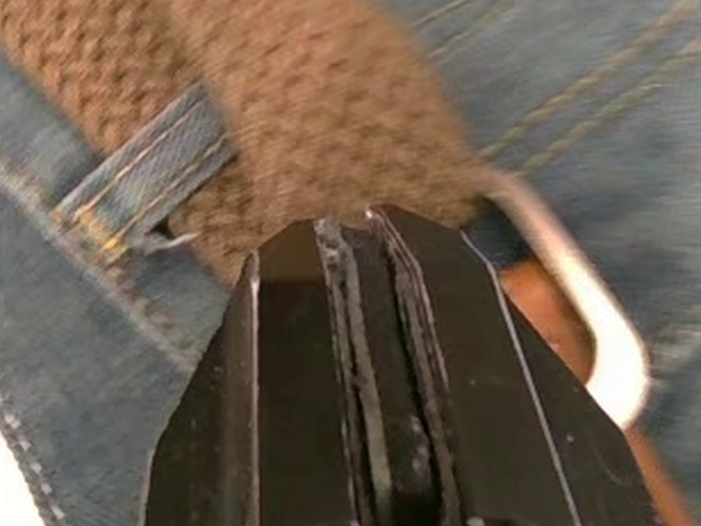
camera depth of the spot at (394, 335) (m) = 0.07
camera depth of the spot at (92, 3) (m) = 0.13
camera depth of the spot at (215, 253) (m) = 0.13
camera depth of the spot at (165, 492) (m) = 0.06
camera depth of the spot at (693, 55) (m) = 0.14
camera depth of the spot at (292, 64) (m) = 0.11
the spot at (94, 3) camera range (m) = 0.13
